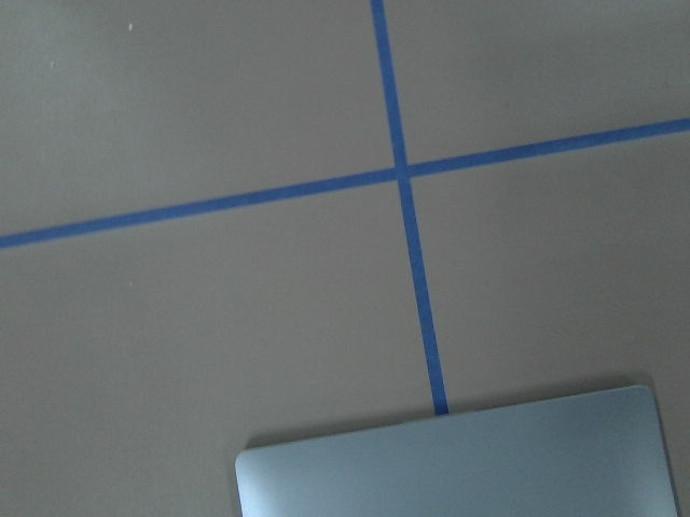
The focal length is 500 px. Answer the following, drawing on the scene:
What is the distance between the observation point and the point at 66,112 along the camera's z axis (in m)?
0.409

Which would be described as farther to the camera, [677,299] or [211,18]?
[211,18]

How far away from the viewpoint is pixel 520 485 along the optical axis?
1.203 ft

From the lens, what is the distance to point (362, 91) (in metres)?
0.396

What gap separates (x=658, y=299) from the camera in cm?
37.4

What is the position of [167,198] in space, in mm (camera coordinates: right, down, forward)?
(-142, -50, 401)

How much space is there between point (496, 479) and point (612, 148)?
26.5cm

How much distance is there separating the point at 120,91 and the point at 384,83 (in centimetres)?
21.5

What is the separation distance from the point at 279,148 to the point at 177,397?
21.2cm

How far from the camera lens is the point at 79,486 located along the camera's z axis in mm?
392

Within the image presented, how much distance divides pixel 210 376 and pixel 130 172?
17.6 centimetres

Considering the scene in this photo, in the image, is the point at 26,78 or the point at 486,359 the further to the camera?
the point at 26,78

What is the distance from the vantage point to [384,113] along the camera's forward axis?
0.394 m

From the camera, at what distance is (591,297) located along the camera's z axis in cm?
37.7

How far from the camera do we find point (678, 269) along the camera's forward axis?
0.375 metres

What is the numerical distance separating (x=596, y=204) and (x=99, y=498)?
1.467ft

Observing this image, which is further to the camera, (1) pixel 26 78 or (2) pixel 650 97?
(1) pixel 26 78

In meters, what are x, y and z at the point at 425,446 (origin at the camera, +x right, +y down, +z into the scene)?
(0.060, 0.139, 0.373)

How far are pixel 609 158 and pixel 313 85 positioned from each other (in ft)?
0.776

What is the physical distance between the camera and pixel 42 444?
39.6cm

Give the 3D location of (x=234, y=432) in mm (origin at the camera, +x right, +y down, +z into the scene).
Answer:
(-85, 133, 387)
